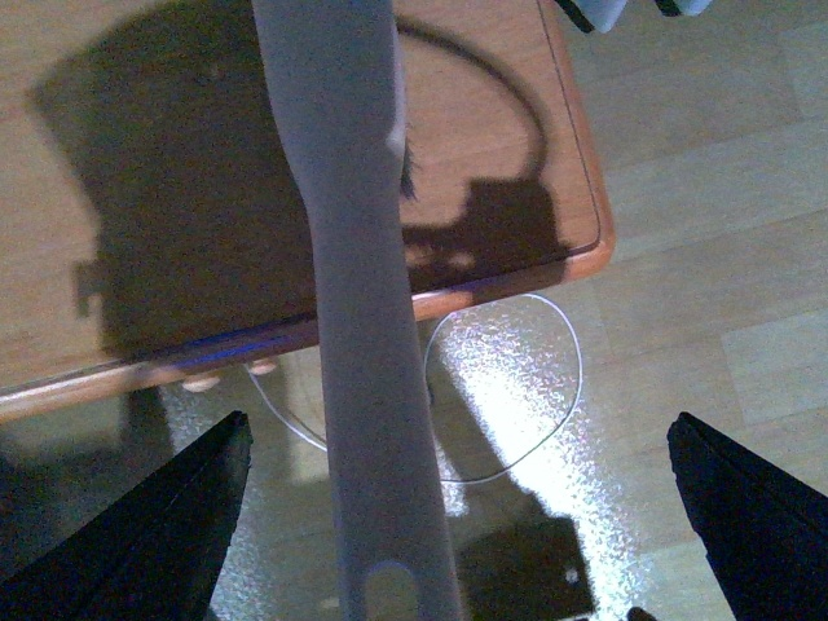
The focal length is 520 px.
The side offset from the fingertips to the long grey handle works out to 0.5 in to the left.
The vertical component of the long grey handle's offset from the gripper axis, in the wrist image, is 0.2 in down.
